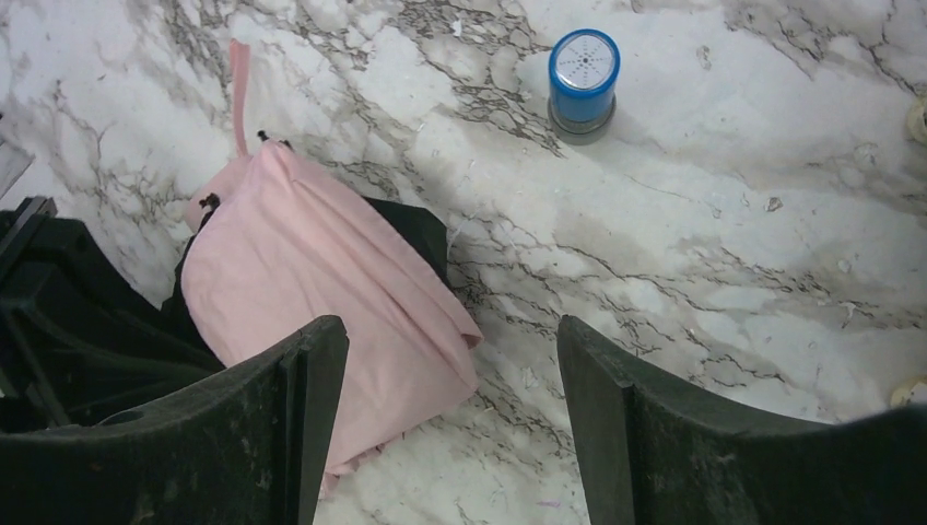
Best lateral move for the gripper to line up with the pink strap at x=239, y=51: left.
To avoid the pink fabric at x=297, y=257, the gripper should sidestep right.
Moving the small blue-capped cylinder at x=584, y=65 over to the pink strap at x=239, y=51 requires a horizontal shift in the frame to the left.
In image terms, the vertical direction the small blue-capped cylinder at x=584, y=65 must move to reach the pink fabric at x=297, y=257 is down.
the depth move for the pink strap at x=239, y=51 to reach the pink fabric at x=297, y=257, relative to the camera, is closer
toward the pink strap at x=239, y=51, the camera-relative depth direction for the small blue-capped cylinder at x=584, y=65: farther
Vertical direction in the photo, the pink strap at x=239, y=51 to the pink fabric at x=297, y=257: down.
